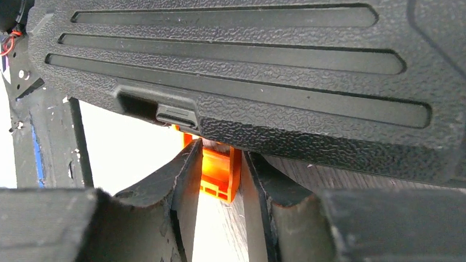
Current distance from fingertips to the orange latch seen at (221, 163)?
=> 9 millimetres away.
